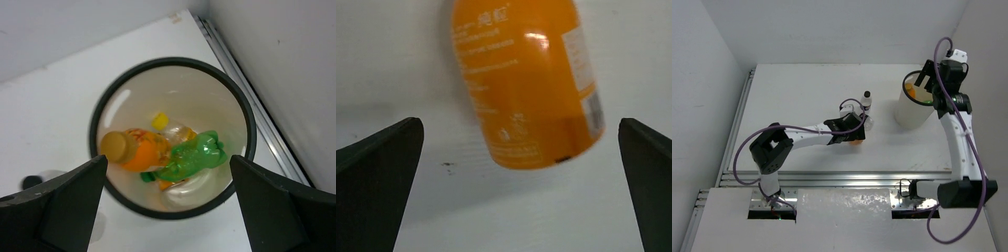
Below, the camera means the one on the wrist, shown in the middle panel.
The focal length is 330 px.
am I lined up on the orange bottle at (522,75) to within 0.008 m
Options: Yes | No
No
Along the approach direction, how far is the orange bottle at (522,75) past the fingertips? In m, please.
0.013 m
